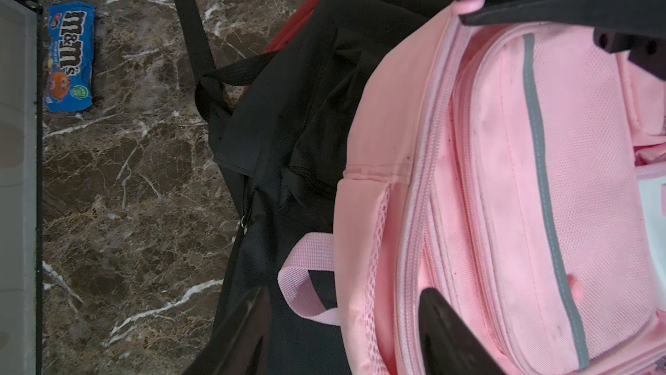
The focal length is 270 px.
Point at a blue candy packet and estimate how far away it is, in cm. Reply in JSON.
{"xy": [70, 56], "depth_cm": 32.8}
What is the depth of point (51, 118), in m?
0.338
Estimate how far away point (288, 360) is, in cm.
22.8
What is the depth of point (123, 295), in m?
0.303
